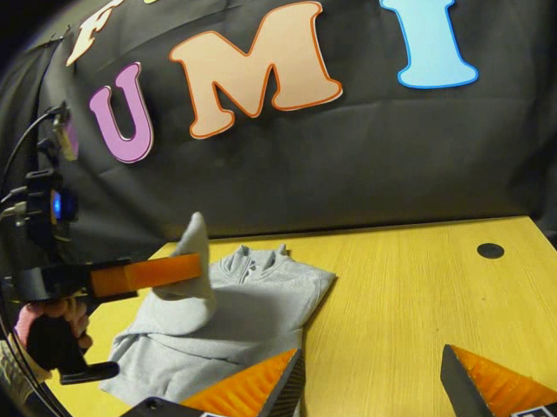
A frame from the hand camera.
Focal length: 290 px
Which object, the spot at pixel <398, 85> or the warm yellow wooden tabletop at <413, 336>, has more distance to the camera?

The spot at pixel <398, 85> is more distant.

